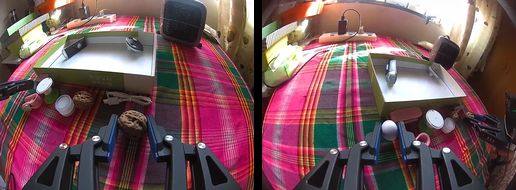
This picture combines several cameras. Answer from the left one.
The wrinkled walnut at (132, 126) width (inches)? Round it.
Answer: 1 inch
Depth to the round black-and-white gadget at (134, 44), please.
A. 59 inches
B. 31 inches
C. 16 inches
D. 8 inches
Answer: D
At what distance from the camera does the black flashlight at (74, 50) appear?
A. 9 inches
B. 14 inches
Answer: A
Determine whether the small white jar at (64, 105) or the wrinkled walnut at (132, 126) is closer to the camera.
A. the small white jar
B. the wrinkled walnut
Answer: B
